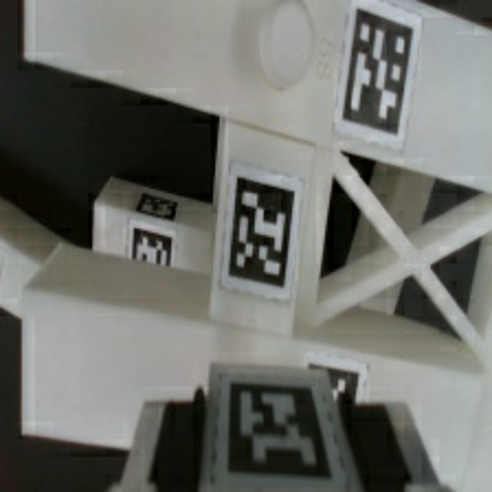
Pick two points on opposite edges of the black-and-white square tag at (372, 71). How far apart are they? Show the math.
Physical size ≈ 2.5 cm
Edges: (343, 68), (413, 77)
Size in pixels = √((413 - 343)² + (77 - 68)²) = 71 px
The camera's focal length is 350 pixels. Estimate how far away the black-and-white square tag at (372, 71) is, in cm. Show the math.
Distance = focal length · physical size / size in pixels = 350 · 2.5 / 71 = 12.3 cm
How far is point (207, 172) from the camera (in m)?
0.213
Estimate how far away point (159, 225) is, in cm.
18.5
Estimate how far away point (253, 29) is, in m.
0.109
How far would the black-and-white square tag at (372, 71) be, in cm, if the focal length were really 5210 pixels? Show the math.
Distance = focal length · physical size / size in pixels = 5210 · 2.5 / 71 = 183.5 cm
